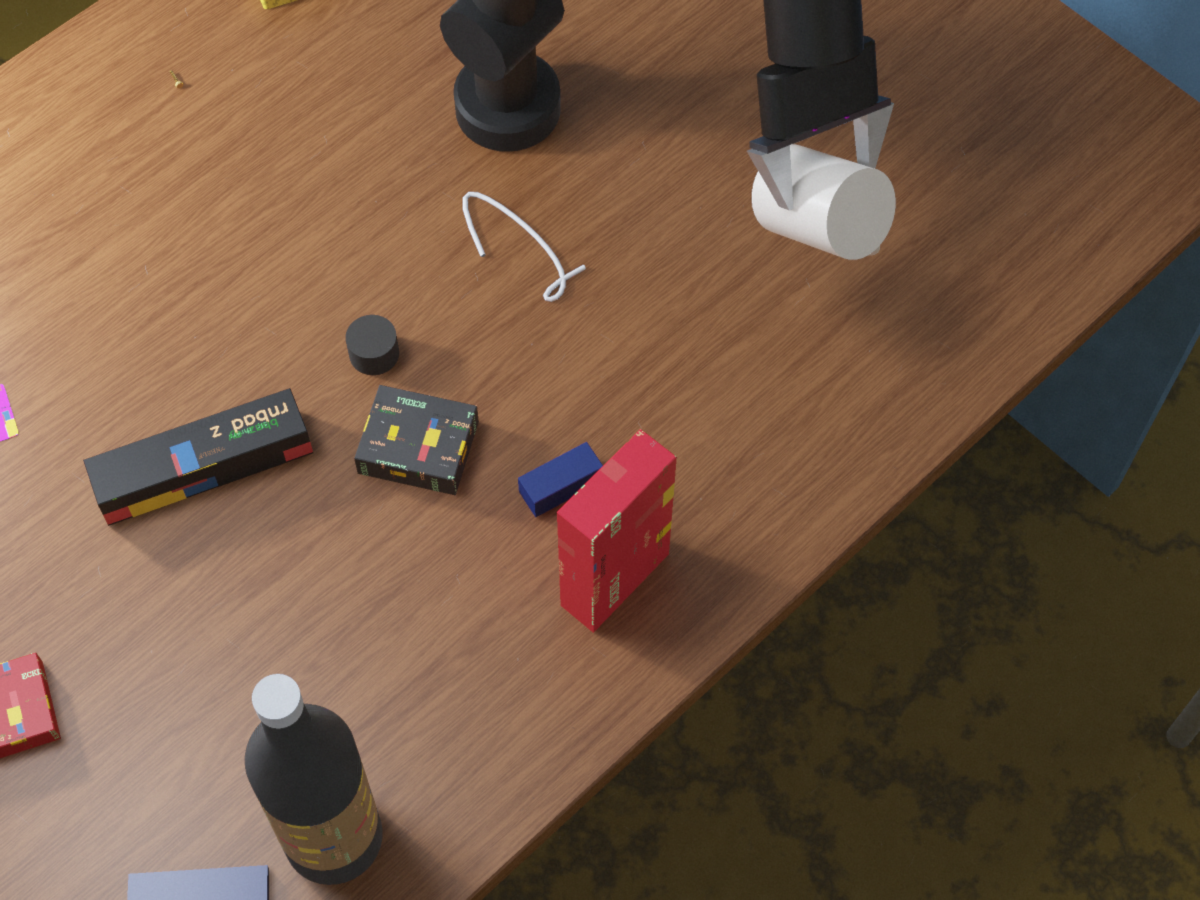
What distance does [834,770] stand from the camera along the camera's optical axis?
2.228 m

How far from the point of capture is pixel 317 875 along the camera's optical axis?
1.449 metres

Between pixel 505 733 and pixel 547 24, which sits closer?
pixel 505 733

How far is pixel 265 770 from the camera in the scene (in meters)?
1.290

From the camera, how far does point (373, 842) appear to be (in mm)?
1452

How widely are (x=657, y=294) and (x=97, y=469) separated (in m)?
0.503

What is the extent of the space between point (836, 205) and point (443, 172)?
0.427 m

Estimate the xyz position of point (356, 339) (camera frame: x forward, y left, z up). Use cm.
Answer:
(165.9, 20.8, 9.4)

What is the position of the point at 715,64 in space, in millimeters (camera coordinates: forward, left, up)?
(1835, -109, 364)

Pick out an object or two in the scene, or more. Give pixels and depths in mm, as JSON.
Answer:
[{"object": "cap", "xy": [372, 344], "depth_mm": 1657}]

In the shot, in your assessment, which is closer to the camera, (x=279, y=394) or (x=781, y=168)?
(x=781, y=168)

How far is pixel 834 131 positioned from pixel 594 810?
2.764 ft

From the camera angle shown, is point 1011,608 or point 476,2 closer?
point 476,2

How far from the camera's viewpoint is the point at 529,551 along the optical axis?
1599 mm

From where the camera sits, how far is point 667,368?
168.1 cm

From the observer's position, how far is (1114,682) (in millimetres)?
2279

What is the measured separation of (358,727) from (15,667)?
0.273m

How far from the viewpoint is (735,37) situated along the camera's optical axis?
1851mm
